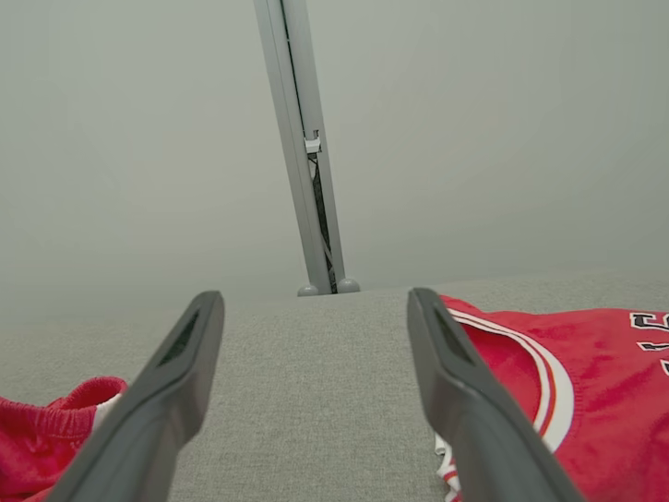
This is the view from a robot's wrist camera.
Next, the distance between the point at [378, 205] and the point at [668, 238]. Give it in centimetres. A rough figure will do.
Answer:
Roughly 46 centimetres.
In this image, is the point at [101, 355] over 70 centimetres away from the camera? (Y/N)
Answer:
N.
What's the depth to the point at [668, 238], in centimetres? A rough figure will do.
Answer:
Roughly 74 centimetres.
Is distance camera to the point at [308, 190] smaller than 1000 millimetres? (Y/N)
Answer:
Y.
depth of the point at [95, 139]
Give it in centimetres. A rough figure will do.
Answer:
Roughly 71 centimetres.
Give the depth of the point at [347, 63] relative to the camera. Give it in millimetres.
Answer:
Roughly 662 millimetres.
